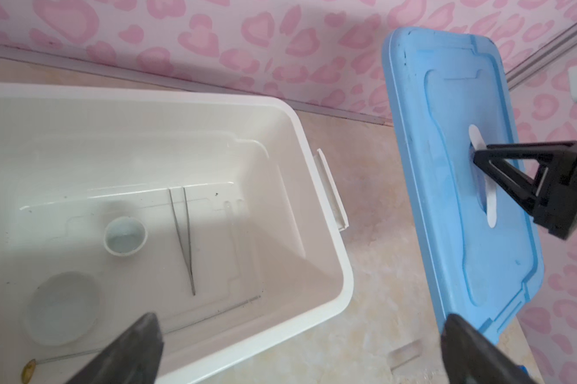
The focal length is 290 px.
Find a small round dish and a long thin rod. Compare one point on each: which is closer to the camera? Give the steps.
Small round dish: pixel (125, 235), depth: about 35.2 cm
Long thin rod: pixel (239, 305), depth: about 39.7 cm
Comparison: 35.2 < 39.7
Answer: small round dish
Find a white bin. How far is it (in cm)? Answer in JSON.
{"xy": [95, 94], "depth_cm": 25.8}
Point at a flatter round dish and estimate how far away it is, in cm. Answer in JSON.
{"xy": [63, 307], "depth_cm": 29.8}
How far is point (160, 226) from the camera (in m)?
0.393
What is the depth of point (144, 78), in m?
0.495
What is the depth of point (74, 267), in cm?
33.3
